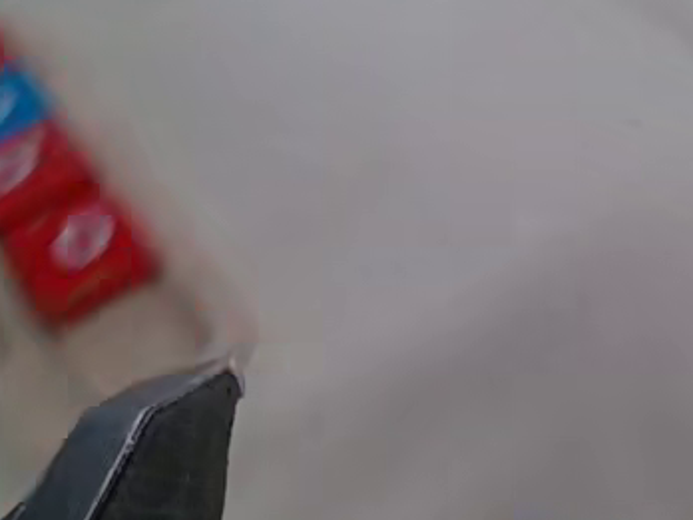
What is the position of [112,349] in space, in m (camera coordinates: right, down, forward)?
(-0.059, 0.023, 0.207)

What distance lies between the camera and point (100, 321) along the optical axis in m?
0.213

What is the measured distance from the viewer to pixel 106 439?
0.238ft

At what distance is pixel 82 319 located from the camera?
214 millimetres

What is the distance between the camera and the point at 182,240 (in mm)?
230

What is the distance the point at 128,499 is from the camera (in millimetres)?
68

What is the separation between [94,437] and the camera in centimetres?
7.4

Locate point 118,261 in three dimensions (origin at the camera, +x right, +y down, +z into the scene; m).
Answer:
(-0.059, 0.001, 0.216)

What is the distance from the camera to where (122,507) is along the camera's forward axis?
0.067m

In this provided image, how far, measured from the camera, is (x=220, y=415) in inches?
3.61

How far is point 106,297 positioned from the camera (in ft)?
0.708
